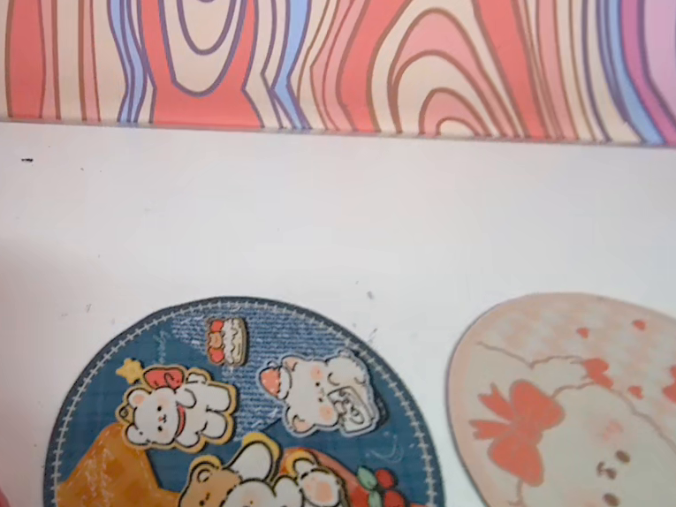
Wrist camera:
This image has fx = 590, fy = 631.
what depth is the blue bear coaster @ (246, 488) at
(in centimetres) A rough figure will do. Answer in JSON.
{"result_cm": 26}
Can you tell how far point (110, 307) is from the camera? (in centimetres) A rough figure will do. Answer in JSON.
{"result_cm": 32}
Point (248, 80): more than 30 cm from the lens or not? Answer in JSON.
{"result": true}
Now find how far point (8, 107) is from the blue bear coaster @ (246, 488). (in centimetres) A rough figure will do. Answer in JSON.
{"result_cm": 37}
